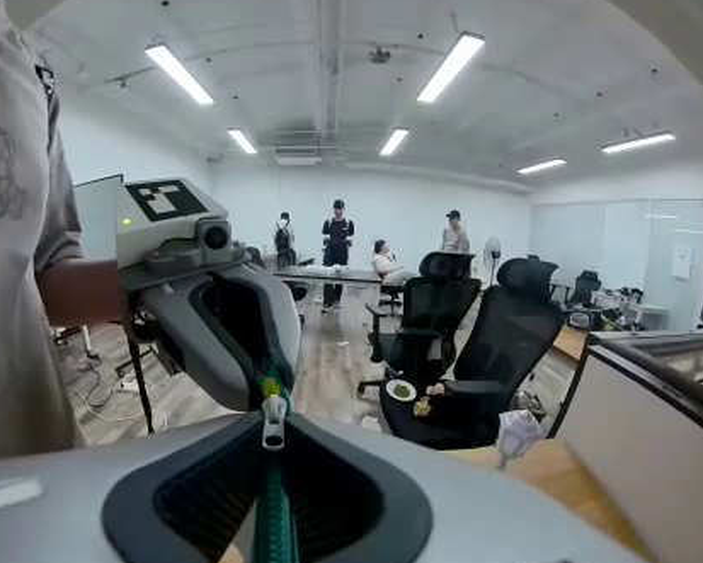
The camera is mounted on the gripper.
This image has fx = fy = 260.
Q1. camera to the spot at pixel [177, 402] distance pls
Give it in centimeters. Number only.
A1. 156.1

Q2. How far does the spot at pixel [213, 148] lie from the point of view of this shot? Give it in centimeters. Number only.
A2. 491.0

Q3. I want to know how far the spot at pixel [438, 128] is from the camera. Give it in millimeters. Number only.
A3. 4979

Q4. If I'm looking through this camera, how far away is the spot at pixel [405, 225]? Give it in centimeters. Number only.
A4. 571.1

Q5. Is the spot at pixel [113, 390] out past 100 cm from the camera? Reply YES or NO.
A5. YES.

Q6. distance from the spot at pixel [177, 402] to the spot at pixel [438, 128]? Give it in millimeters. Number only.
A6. 6175

